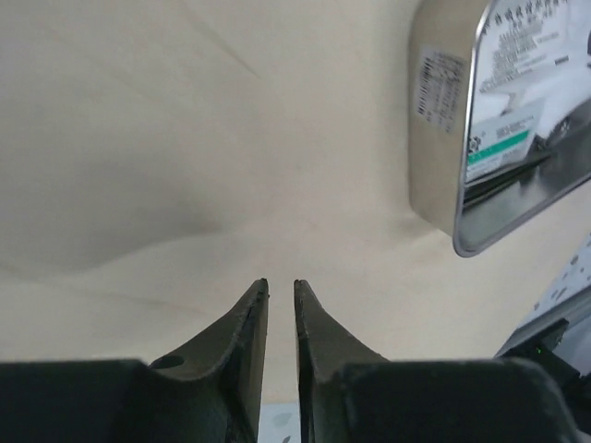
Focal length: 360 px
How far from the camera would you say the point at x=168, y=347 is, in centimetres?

19.7

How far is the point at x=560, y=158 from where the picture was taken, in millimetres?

283

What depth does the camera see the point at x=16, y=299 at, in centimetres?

14.5

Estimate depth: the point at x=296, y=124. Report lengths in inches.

6.8

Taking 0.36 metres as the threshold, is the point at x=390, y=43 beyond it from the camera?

No

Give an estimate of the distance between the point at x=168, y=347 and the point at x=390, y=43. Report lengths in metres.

0.196

